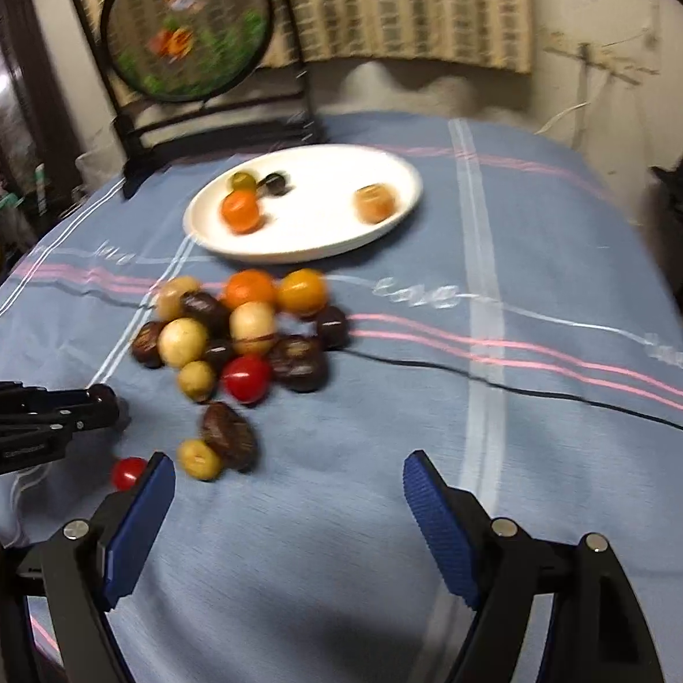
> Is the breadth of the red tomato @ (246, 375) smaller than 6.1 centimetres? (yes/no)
yes
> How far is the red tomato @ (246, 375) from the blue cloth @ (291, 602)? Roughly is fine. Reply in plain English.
The distance separating the red tomato @ (246, 375) and the blue cloth @ (291, 602) is roughly 14 centimetres.
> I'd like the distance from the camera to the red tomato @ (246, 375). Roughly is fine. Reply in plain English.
By my estimate, the red tomato @ (246, 375) is 23 centimetres from the camera.
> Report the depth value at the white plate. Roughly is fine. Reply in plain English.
The picture puts the white plate at a depth of 35 centimetres.
